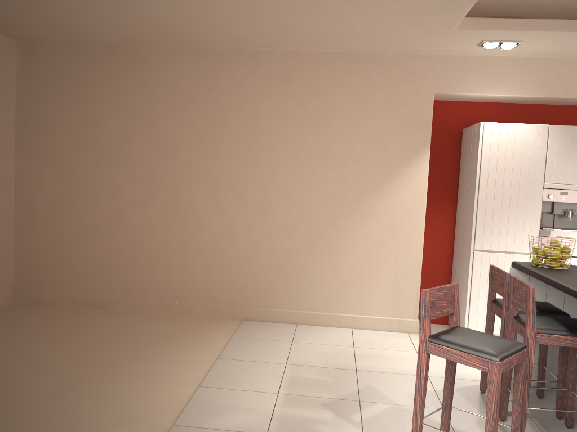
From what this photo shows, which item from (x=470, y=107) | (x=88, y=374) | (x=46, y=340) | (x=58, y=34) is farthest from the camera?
(x=470, y=107)

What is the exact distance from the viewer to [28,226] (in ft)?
19.0

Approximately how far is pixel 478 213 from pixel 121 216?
387 centimetres

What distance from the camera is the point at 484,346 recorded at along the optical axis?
8.67ft

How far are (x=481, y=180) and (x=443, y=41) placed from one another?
1.41 m

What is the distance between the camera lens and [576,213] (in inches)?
199

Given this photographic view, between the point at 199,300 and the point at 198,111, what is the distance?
2.12 m

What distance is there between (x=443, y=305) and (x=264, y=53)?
3.56m

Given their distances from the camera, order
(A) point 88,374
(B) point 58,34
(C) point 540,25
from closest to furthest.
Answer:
(A) point 88,374 < (C) point 540,25 < (B) point 58,34

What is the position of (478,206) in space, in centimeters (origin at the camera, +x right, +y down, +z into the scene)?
(191, -7, 502)

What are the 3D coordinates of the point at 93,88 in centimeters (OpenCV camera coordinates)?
(-220, -141, 563)

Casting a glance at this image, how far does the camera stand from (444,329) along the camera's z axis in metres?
5.65

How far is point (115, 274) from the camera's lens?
5745 mm

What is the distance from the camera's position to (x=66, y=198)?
18.8ft

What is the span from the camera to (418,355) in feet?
9.33

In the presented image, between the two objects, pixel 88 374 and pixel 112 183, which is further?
pixel 112 183

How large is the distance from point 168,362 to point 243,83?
9.83ft

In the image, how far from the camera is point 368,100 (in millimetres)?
5349

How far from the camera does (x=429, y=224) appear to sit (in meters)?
5.79

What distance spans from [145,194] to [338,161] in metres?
2.21

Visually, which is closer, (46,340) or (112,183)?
(46,340)

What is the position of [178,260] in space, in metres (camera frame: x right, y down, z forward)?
(-1.24, 0.53, 5.66)
